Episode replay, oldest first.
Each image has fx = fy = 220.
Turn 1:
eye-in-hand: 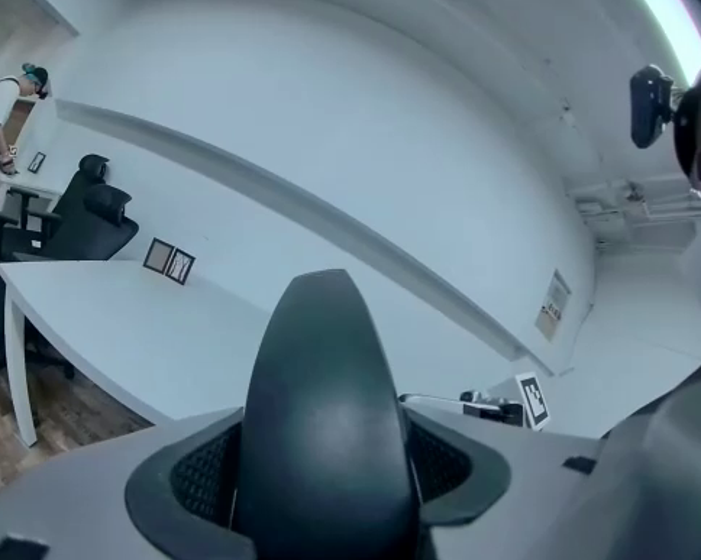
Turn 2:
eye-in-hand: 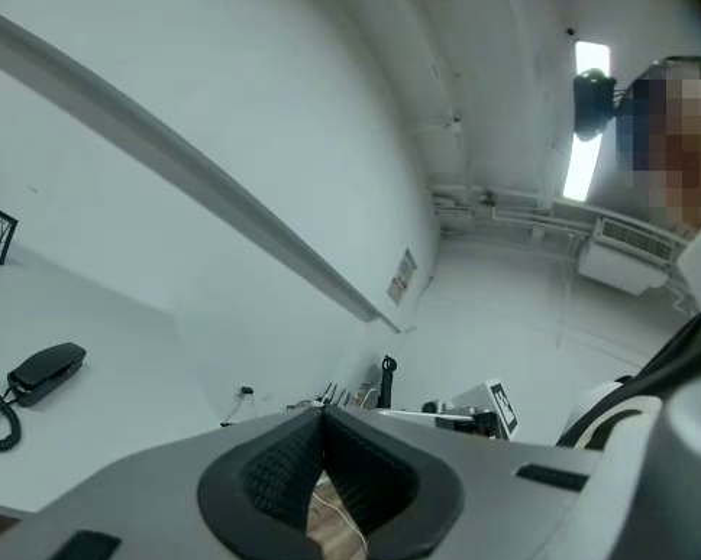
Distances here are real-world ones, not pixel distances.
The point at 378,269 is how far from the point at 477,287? 4.7 feet or so.
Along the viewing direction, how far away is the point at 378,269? That's 6.2 feet.
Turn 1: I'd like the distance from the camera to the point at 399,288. Roughly 4.4 feet.
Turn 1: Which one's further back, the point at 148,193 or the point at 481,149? The farther one is the point at 481,149.
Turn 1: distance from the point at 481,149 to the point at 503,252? About 2.3 feet apart.
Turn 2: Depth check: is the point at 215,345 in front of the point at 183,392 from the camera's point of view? no
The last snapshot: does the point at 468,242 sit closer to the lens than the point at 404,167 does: no
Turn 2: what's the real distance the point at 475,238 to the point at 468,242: They're about 0.4 feet apart.
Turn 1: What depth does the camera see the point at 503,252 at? Approximately 4.5 feet.
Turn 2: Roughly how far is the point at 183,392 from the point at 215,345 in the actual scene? roughly 2.4 feet
